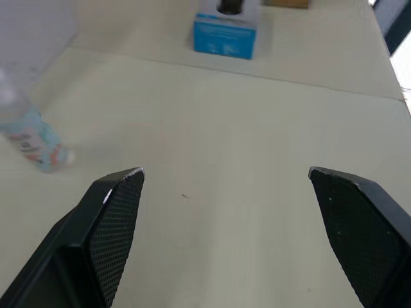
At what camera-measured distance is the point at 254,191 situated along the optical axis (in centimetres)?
23.9

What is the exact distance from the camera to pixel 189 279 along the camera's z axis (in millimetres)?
192

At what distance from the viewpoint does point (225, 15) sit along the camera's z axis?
1.067ft

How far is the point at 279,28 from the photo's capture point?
39.7cm

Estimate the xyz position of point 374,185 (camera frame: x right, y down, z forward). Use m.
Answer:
(0.050, 0.010, 0.074)

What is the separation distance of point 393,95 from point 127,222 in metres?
0.376

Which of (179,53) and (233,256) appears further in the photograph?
(179,53)

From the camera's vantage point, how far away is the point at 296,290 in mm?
184

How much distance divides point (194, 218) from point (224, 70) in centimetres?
20.5

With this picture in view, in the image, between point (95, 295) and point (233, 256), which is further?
point (233, 256)

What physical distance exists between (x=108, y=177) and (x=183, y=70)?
275mm

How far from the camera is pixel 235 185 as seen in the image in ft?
0.794

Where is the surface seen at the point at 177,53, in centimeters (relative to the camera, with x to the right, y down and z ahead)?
(-3.9, -13.4, 34.9)

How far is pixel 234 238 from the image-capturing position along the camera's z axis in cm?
21.3

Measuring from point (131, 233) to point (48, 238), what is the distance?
0.030 m

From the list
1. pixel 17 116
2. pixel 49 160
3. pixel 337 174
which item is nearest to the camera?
pixel 337 174

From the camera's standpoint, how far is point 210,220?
0.221m

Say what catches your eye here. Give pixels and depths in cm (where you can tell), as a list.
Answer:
- small clear bottle [29, 138]
- blue box [226, 32]: 32.3 cm
- bare cream table [212, 129]
